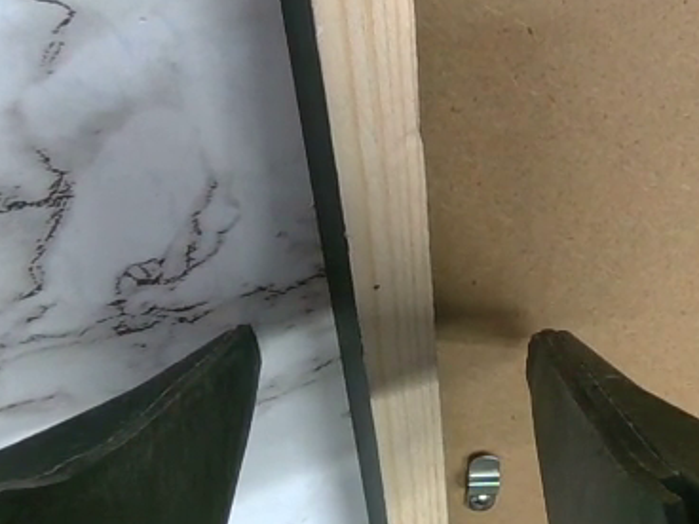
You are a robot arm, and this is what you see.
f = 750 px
Operator: Looking at the image, how far left or right of the fingertips is the small metal clip? [inches]
Robot: 0.8 to the right
Operator: Tell me how far into the scene the small metal clip sits, measured from the camera. [inches] Just the number.
Robot: 7.1
